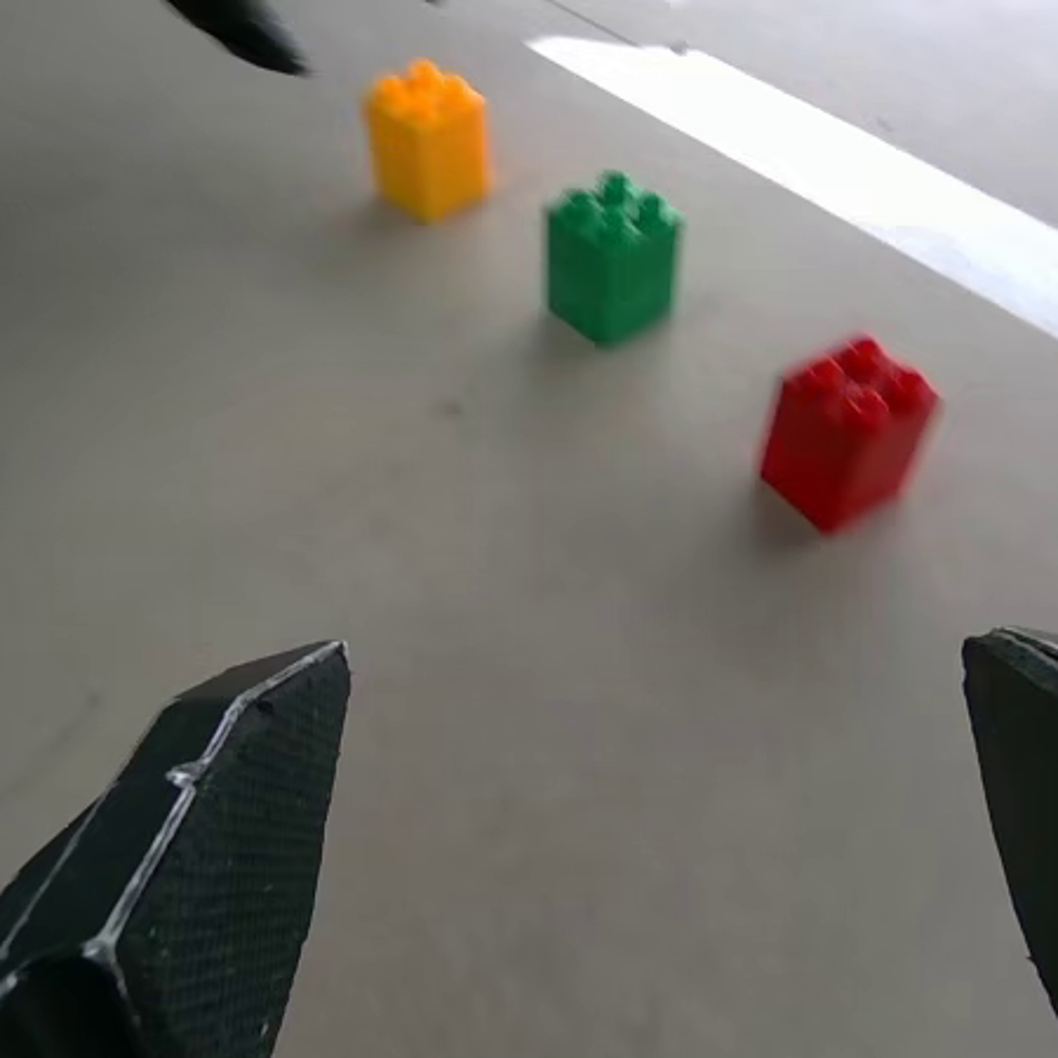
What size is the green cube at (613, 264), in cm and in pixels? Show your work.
Actual size ≈ 5.0 cm
Opposite edges: (613, 172), (613, 342)
Apparent size = 342 − 172 = 170 px
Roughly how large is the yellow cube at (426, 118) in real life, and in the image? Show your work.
Actual size ≈ 5.1 cm
Opposite edges: (416, 62), (443, 214)
Apparent size = √((443 − 416)² + (214 − 62)²) = 154 px
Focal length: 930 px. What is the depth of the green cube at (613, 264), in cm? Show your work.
Depth = focal length × actual size / apparent size = 930 × 5.0 / 170 = 27.4 cm
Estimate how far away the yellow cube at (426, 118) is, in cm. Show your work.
Depth = focal length × actual size / apparent size = 930 × 5.1 / 154 = 30.8 cm
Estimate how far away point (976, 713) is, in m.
0.096
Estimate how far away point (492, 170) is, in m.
0.356
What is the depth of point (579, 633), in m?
0.226
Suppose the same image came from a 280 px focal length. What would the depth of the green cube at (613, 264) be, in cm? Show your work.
Depth = focal length × actual size / apparent size = 280 × 5.0 / 170 = 8.2 cm
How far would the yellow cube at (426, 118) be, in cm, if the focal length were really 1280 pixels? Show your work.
Depth = focal length × actual size / apparent size = 1280 × 5.1 / 154 = 42.4 cm
